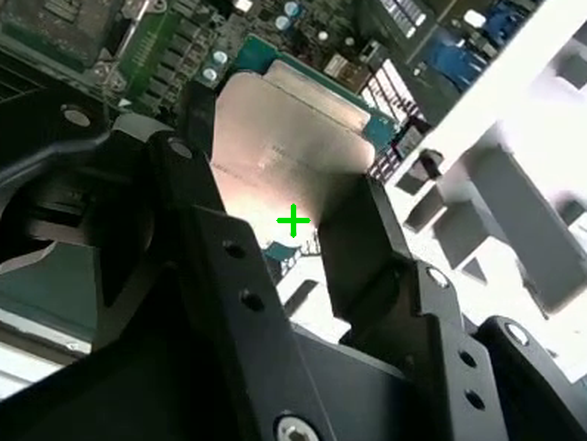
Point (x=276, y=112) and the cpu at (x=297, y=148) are 1.1 cm apart.
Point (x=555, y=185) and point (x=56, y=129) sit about 40.5 cm from each other.
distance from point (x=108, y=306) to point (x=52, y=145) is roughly 3.0 cm
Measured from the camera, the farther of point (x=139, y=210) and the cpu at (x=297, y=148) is the cpu at (x=297, y=148).
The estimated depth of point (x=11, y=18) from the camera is 31.3 cm.
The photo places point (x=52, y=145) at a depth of 9.0 cm.
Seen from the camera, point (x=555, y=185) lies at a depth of 43.2 cm.
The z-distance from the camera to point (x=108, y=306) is 10.1 cm.
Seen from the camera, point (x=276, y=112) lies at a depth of 14.1 cm.
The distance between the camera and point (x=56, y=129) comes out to 9.4 cm.
